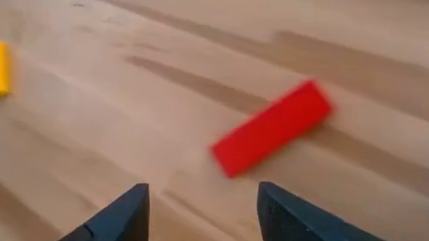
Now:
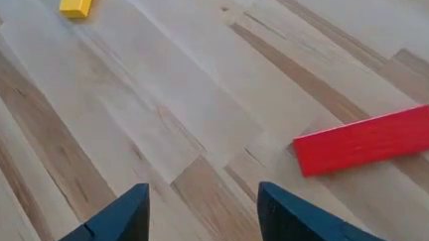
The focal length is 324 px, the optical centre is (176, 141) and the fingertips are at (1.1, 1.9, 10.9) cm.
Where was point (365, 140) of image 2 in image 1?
[273, 125]
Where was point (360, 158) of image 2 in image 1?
[273, 143]
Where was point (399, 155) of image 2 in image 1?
[305, 130]
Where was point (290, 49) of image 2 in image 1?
[183, 62]
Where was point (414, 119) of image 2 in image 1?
[306, 93]
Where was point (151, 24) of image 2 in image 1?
[63, 81]
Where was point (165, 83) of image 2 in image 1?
[90, 131]
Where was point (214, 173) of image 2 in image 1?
[156, 198]
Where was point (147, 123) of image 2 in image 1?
[86, 172]
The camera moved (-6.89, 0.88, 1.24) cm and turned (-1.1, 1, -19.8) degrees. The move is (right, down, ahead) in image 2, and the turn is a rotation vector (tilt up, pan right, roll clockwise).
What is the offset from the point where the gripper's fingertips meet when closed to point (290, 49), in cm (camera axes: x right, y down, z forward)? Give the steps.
Match in image 1: (183, 62)
Lens distortion: small
Without the rotation = (183, 62) rotated by (1.1, -1, 19.8) degrees = (205, 62)
Shift in x = 205 - 290 = -85 px
Pixels from centre = 205 - 176 = 29 px
Depth = (focal length * move right - pixels from centre * move ahead) / shift = (324 * (-6.89) - 29 * 1.24) / (-85) = (-2232.36 - 35.96) / (-85) = -2268.32 / (-85) = 26.7 cm
Right of the camera = (x - centre x) * depth / focal length = (290 - 176) * 26.7 / 324 = 9.4 cm
Down from the camera = (y - centre y) * depth / focal length = (49 - 141) * 26.7 / 324 = -7.6 cm
Offset = (right, down, depth) - fingertips = (9.4, -7.6, 26.7) - (1.1, 1.9, 10.9) = (8.3, -9.5, 15.8) cm
Between the fingers? no
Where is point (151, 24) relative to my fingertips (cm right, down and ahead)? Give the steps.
Match in image 1: (63, 81)
Lens distortion: small
Without the rotation = (63, 81) rotated by (1.1, -1, 19.8) degrees = (85, 38)
Shift in x = 85 - 151 = -66 px
Pixels from centre = 85 - 176 = -91 px
Depth = (focal length * move right - pixels from centre * move ahead) / shift = (324 * (-6.89) - (-91) * 1.24) / (-66) = (-2232.36 - (-112.84)) / (-66) = -2119.52 / (-66) = 32.1 cm
Right of the camera = (x - centre x) * depth / focal length = (151 - 176) * 32.1 / 324 = -2.5 cm
Down from the camera = (y - centre y) * depth / focal length = (24 - 141) * 32.1 / 324 = -11.6 cm
Offset = (right, down, depth) - fingertips = (-2.5, -11.6, 32.1) - (1.1, 1.9, 10.9) = (-3.6, -13.5, 21.2) cm
Between the fingers? no
